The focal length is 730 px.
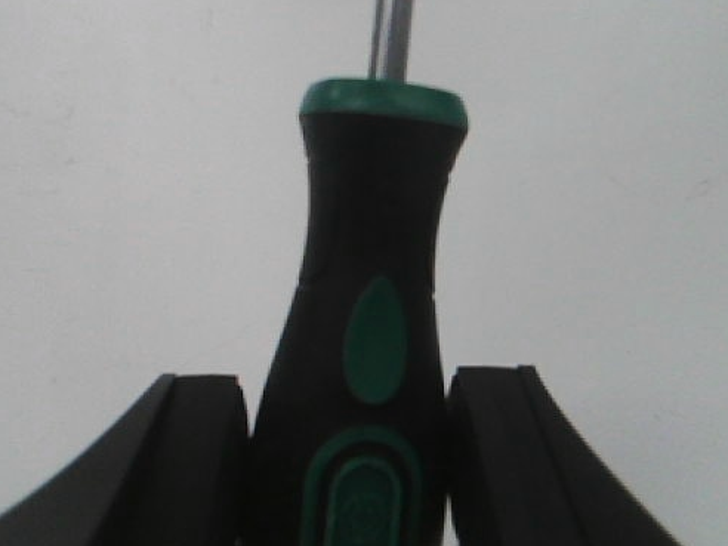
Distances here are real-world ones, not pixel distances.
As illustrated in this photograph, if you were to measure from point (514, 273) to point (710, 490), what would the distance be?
0.108 metres

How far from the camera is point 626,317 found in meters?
0.272

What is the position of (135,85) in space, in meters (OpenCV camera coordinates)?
(-0.082, -0.068, 0.258)

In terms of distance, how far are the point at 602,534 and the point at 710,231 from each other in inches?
8.81

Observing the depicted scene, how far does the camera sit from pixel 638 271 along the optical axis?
0.890 ft

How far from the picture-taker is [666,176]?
271mm

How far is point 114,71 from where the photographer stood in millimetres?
258

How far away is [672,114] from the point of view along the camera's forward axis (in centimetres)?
27.1

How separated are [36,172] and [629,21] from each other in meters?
0.223

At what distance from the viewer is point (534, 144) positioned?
0.879 feet

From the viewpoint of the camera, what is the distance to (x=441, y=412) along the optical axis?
10.9cm

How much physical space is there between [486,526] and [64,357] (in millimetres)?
213

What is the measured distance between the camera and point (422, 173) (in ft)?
0.341

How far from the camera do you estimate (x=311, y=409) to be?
0.337 feet

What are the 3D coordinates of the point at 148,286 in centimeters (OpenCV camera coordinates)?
(-7.8, 0.5, 26.2)

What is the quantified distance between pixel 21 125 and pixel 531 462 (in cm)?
23.0

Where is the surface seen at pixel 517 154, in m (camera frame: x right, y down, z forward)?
(0.056, -0.044, 0.268)

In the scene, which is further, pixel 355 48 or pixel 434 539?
pixel 355 48

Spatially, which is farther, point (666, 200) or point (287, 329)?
point (666, 200)

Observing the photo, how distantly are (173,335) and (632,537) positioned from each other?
20.9 cm
